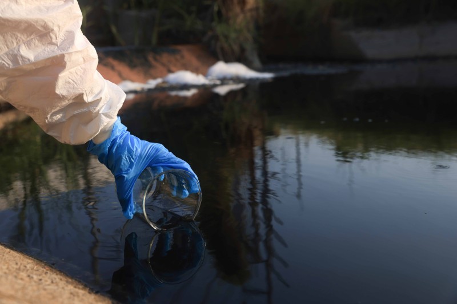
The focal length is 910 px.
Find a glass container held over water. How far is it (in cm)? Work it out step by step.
Position in the image: (167, 197)
Opposite edges: (133, 194), (201, 199)
Size in the image = √((201 − 133)² + (199 − 194)²) = 68 px
True size ≈ 9.5 cm
Depth = focal length × true size ÷ size in the image = 910 × 9.5 ÷ 68 = 127.1 cm
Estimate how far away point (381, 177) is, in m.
1.408
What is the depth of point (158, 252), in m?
1.160
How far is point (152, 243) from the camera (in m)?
1.190
